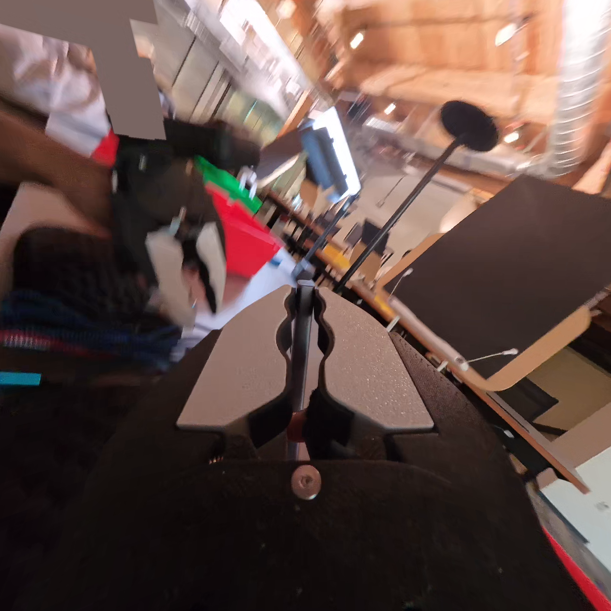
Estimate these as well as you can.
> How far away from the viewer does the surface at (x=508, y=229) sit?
Depth: 565 mm.
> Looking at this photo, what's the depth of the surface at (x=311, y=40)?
Roughly 4284 mm.
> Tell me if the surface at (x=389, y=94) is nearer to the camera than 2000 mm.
No
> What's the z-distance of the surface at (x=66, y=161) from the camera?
Around 194 mm.
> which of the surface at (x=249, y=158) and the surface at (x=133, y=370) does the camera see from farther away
The surface at (x=133, y=370) is further.
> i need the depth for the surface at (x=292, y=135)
Maybe 1292 mm.
